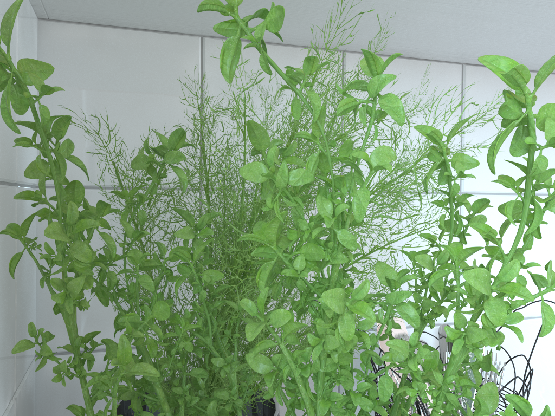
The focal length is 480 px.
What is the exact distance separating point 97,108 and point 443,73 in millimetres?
466

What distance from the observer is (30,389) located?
19.5 inches

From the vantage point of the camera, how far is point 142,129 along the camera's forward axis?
56 cm

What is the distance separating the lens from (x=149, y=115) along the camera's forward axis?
56 centimetres

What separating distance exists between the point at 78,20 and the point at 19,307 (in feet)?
1.03

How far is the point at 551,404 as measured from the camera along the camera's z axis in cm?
74

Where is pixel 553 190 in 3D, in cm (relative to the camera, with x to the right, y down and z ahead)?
(44, -2, 73)

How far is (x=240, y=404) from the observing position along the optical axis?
21 cm

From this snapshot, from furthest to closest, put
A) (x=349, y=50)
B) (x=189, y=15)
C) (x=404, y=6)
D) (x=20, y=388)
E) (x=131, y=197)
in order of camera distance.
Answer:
(x=349, y=50) > (x=189, y=15) > (x=404, y=6) > (x=20, y=388) > (x=131, y=197)

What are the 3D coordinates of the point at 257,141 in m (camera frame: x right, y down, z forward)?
(0.00, -0.03, 0.21)

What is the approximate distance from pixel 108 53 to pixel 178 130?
1.28ft

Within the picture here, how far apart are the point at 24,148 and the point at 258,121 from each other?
0.27 metres

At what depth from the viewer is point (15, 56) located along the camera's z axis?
42 centimetres

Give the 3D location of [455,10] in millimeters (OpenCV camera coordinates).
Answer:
(198, -198, 495)

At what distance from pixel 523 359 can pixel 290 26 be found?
23.3 inches

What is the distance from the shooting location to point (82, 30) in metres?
0.54

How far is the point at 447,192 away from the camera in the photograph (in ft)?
0.66

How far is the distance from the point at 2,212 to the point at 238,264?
188mm

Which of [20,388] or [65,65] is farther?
[65,65]

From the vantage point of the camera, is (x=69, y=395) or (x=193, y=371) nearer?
(x=193, y=371)

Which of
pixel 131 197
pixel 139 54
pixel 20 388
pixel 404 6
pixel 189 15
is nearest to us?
pixel 131 197

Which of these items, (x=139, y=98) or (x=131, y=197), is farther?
(x=139, y=98)

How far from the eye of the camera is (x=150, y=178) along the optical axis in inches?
8.6
